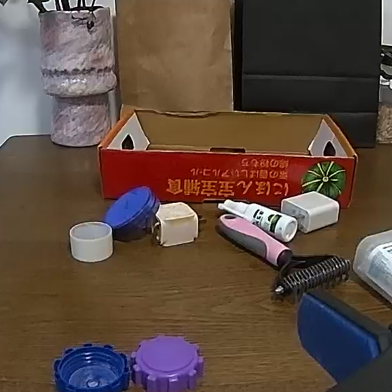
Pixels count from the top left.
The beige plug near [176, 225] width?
50 mm
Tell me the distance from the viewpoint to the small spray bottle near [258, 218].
546 mm
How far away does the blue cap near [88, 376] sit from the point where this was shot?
329 mm
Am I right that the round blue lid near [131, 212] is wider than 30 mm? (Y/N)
Y
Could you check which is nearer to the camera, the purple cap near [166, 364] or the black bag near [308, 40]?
the purple cap
